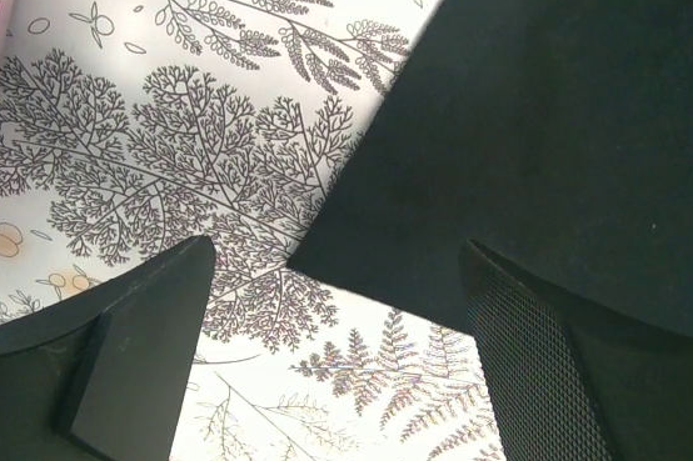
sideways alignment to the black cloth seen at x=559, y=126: Right 7.4 centimetres
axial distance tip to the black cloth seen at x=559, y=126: 3.6 centimetres
